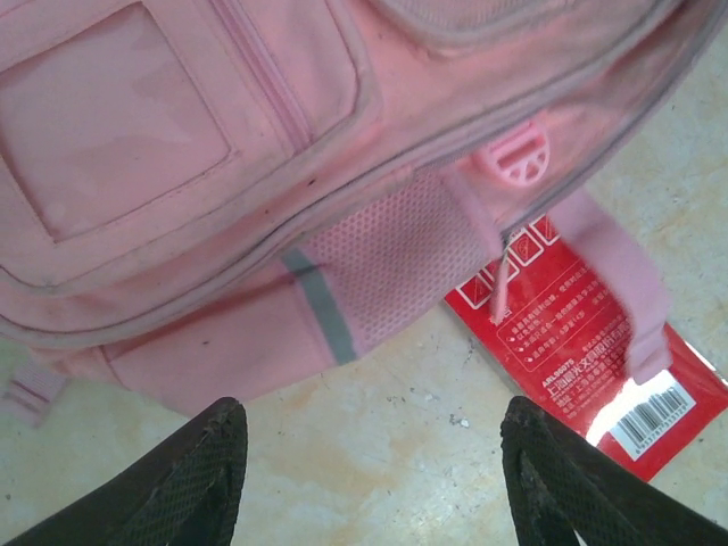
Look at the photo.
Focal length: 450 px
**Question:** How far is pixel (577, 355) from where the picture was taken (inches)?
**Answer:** Its depth is about 8.5 inches.

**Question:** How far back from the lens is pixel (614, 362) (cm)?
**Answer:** It's roughly 21.5 centimeters from the lens.

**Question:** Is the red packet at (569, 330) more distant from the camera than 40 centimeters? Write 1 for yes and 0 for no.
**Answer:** 0

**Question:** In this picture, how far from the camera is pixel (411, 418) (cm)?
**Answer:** The depth is 22.4 centimeters.

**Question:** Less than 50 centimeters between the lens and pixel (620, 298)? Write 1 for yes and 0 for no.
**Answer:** 1

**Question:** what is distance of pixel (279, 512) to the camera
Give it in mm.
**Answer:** 223 millimeters.

